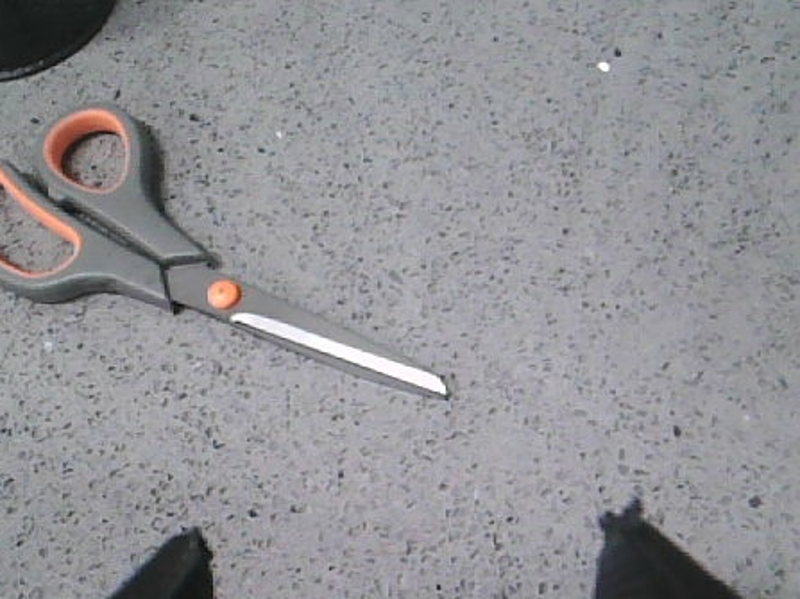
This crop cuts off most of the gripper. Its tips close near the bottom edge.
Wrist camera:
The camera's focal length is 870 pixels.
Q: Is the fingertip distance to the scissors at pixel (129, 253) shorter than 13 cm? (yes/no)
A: No
